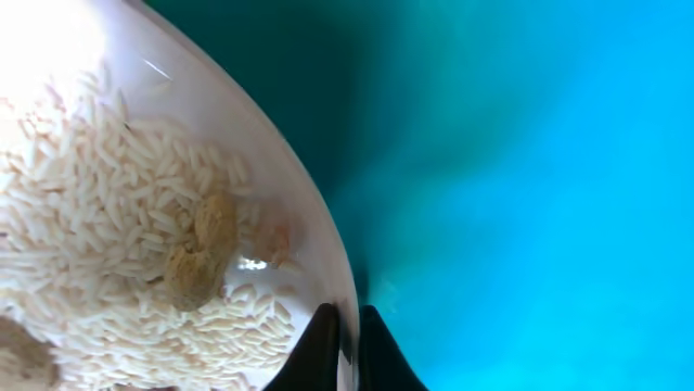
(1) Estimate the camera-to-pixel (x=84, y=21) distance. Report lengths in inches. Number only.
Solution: 2.6
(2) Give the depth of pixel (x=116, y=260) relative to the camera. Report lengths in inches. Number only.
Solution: 3.2
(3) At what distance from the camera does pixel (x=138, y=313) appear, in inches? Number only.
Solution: 3.5
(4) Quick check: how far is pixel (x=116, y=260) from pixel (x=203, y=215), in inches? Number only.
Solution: 0.9
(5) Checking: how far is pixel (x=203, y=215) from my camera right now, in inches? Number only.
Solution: 3.2
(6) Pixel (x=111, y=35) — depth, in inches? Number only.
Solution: 2.6
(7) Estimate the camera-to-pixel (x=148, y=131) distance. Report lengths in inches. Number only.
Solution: 2.9
